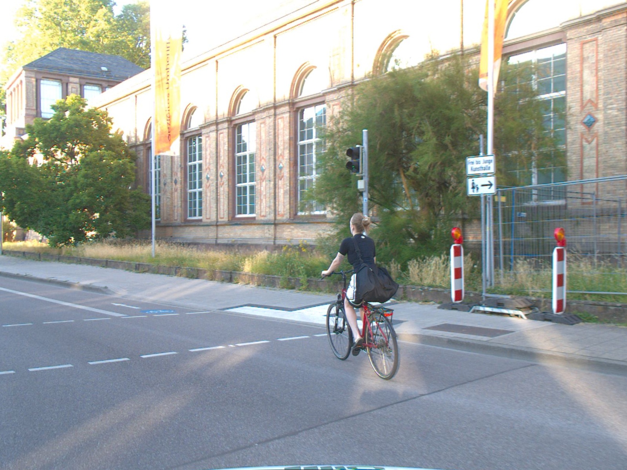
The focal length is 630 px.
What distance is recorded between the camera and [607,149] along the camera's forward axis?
1573cm

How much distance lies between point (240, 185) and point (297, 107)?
5.40 m

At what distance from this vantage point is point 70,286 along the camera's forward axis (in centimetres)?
1973

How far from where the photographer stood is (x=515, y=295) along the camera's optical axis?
1142 centimetres

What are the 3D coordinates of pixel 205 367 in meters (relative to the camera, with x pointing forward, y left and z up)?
(7.49, 1.27, -1.49)

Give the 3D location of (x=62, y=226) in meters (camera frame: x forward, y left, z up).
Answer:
(31.92, 12.73, 0.38)

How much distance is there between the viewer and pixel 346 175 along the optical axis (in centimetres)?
1581

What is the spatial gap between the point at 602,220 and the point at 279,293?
8.21 metres

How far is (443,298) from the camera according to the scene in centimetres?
1260

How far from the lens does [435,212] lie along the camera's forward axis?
51.5 ft

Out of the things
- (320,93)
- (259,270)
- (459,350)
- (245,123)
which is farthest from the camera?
(245,123)

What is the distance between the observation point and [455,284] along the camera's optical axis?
46.6 feet

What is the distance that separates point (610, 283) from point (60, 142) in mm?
30046

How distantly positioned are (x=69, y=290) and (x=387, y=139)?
1026cm

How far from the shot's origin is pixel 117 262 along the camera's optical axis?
25806mm

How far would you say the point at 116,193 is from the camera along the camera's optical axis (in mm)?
31809

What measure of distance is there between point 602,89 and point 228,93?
719 inches

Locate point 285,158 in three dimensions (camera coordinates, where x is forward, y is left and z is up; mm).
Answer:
(26449, 1197, 3067)

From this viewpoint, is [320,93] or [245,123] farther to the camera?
[245,123]

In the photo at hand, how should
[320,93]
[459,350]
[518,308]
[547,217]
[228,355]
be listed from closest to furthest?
[228,355], [459,350], [518,308], [547,217], [320,93]

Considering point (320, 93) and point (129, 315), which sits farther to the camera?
point (320, 93)

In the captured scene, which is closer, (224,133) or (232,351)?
(232,351)

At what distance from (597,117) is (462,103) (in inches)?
174
